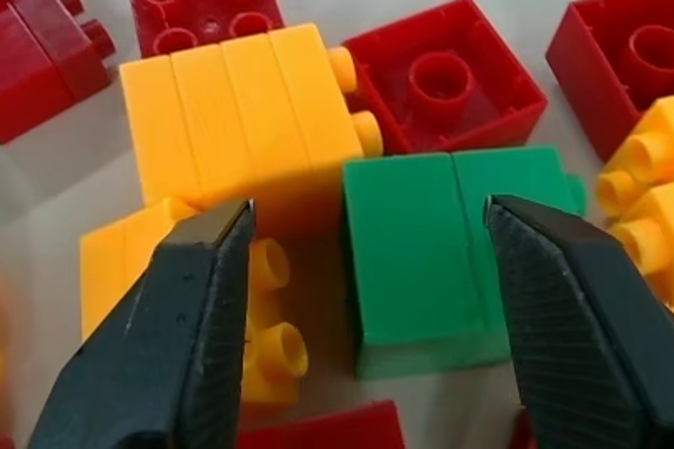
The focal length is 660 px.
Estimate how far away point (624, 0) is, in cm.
13.5
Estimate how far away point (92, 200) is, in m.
0.134
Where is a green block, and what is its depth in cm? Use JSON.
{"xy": [450, 258], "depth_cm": 10.2}
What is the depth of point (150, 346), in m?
0.063
